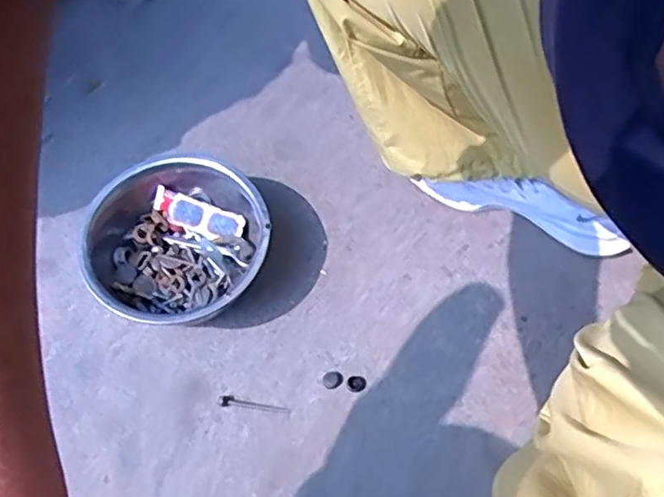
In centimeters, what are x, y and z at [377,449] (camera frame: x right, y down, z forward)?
(4.2, 18.7, 60.0)

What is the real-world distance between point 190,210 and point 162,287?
0.086m

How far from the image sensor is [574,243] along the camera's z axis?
2.322 ft

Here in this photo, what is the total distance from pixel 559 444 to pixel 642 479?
5.9cm

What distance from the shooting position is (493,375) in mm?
637

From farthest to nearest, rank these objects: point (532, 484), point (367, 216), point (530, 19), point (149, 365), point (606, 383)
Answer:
point (367, 216)
point (149, 365)
point (530, 19)
point (532, 484)
point (606, 383)

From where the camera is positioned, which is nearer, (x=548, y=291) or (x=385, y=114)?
(x=385, y=114)

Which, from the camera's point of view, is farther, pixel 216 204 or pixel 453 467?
pixel 216 204

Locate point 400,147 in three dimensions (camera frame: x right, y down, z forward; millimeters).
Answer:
(62, -92, 588)

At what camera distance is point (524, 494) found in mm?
370

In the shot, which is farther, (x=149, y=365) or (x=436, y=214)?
(x=436, y=214)

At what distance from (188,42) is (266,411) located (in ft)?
1.732

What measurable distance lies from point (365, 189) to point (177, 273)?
0.779 ft

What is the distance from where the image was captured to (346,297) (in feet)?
2.222

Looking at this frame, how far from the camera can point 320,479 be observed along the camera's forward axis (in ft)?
1.917

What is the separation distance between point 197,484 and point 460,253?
358mm

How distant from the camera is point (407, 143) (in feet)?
1.908

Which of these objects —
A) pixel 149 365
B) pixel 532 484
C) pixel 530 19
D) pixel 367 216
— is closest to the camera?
pixel 532 484

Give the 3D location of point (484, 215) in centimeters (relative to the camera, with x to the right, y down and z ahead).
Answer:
(16.9, -3.7, 72.7)

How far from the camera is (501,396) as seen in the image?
2.057 feet

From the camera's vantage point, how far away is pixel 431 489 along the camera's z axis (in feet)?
1.916

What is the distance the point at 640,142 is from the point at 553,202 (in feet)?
1.410

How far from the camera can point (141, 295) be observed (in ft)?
2.127
